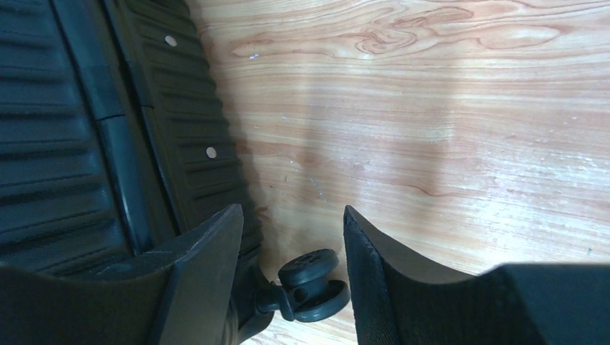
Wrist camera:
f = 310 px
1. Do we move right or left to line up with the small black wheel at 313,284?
Pretty sure it's right.
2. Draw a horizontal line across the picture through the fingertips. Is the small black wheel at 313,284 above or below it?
In the picture, the small black wheel at 313,284 is below the fingertips.
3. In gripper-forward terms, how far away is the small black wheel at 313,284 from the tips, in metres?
It's 0.013m.
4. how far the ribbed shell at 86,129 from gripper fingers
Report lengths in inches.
Approximately 5.4in.
